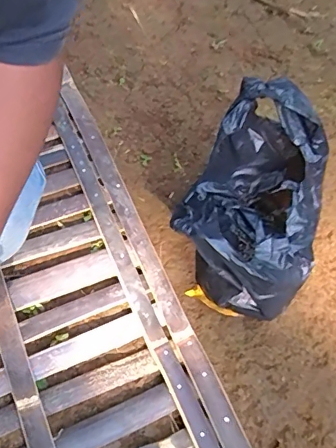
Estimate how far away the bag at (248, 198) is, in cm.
50.3
